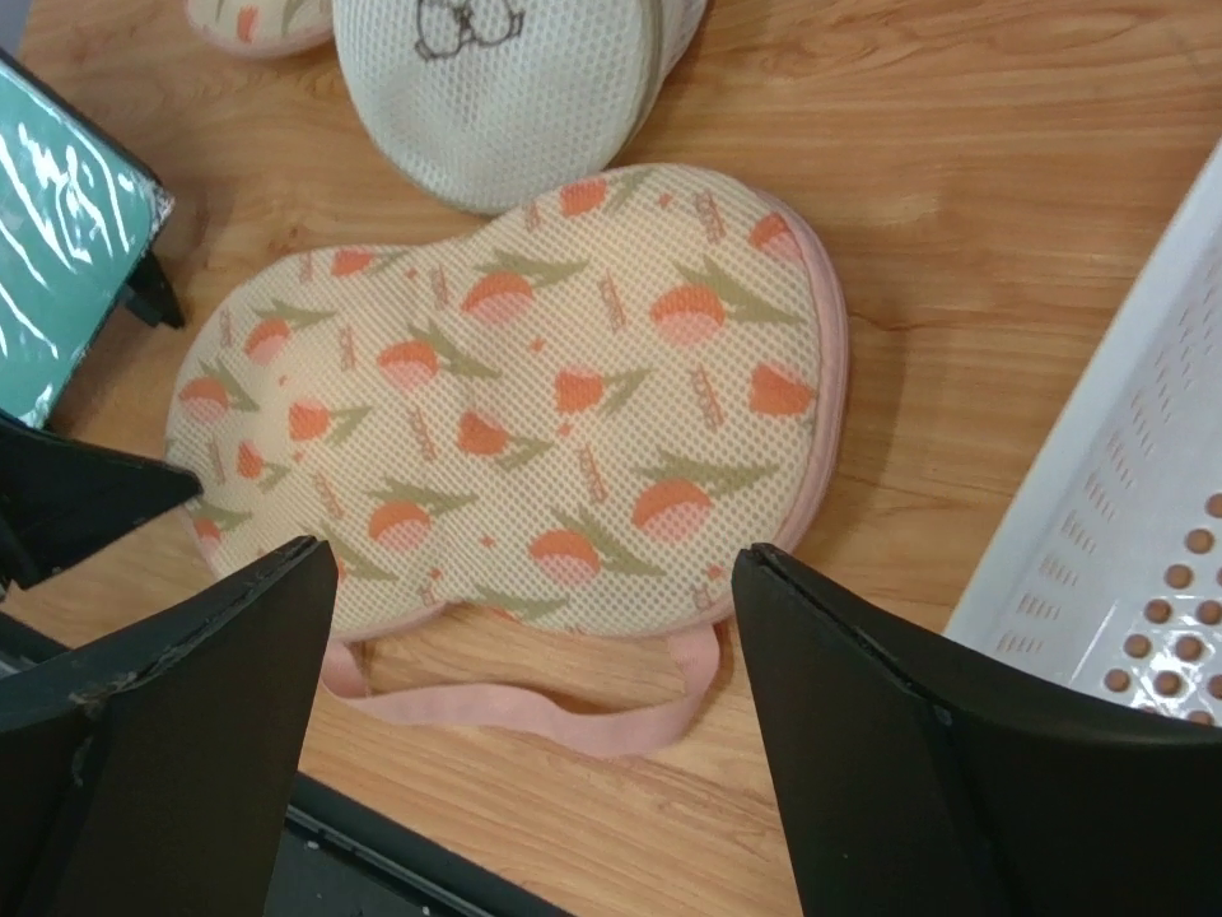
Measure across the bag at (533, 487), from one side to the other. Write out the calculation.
Actual size ≈ 22.4 cm
Edges: (467, 236), (605, 754)
Size in the image = √((605 - 467)² + (754 - 236)²) = 536 px
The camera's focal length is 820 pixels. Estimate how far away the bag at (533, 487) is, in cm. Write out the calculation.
Distance = focal length × actual size / size in the image = 820 × 22.4 / 536 = 34.3 cm
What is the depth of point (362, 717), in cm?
39.3
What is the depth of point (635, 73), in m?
0.323
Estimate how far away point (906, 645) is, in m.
0.092
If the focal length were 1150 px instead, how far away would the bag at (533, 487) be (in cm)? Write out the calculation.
Distance = focal length × actual size / size in the image = 1150 × 22.4 / 536 = 48.1 cm
